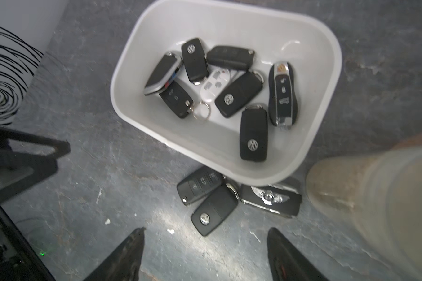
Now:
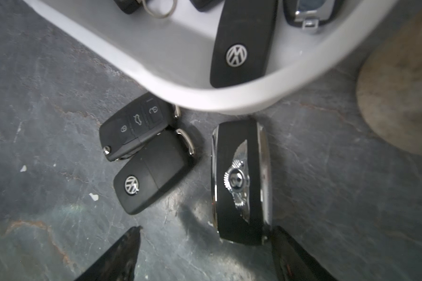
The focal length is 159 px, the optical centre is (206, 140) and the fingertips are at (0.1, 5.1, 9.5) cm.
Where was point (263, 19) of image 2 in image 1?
[262, 127]
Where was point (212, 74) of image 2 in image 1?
[241, 153]
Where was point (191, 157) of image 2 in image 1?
[237, 200]
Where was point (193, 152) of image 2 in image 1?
[238, 197]
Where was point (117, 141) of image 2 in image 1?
[191, 194]
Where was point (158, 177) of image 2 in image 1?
[221, 212]
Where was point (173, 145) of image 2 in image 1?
[227, 194]
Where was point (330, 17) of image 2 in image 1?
[292, 124]
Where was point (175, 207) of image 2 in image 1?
[229, 228]
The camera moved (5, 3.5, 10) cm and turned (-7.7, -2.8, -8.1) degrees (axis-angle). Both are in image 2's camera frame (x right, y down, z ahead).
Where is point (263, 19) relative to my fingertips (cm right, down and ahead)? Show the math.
Same point in image 1: (262, 127)
Lens distortion: small
Without the rotation = (262, 127) rotated by (7.7, 2.8, 8.1) degrees = (275, 114)
Shift in y = 114 - 19 = 95 px
Pixels from centre = 114 - 140 = -26 px
Depth = (focal length * move down - pixels from centre * move ahead) / shift = (159 * 3.5 - (-26) * 10) / 95 = (556.5 - (-260)) / 95 = 816.5 / 95 = 8.6 cm
Right of the camera ~ 3.1 cm
Down from the camera ~ -6.1 cm
Offset = (right, down, depth) - fingertips = (3.1, -6.1, 8.6) - (0.1, 5.1, 9.5) = (3.0, -11.2, -0.9) cm
Between the fingers? no
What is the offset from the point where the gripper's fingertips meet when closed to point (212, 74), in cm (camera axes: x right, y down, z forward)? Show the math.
Same point in image 1: (241, 153)
Lens distortion: small, but non-square pixels can throw off triangulation
Depth ~ 10.1 cm
Right of the camera ~ 0.4 cm
Down from the camera ~ -3.9 cm
Offset = (right, down, depth) - fingertips = (0.4, -3.9, 10.1) - (0.1, 5.1, 9.5) = (0.3, -9.0, 0.6) cm
Between the fingers? no
